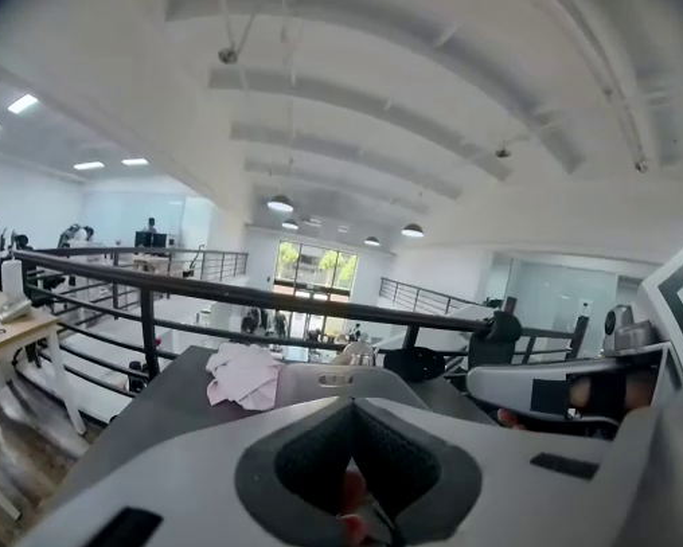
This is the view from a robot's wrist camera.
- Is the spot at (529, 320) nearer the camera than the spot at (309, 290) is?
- Yes
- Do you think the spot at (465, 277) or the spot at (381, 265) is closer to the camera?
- Of the spot at (465, 277) and the spot at (381, 265), the shallower in depth is the spot at (465, 277).
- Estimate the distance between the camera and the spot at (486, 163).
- Relative to the camera, the spot at (486, 163) sits at a depth of 3.21 metres.
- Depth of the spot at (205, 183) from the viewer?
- The camera sees the spot at (205, 183) at a depth of 3.41 metres.
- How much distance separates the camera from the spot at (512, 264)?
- The spot at (512, 264) lies at roughly 4.37 metres from the camera.
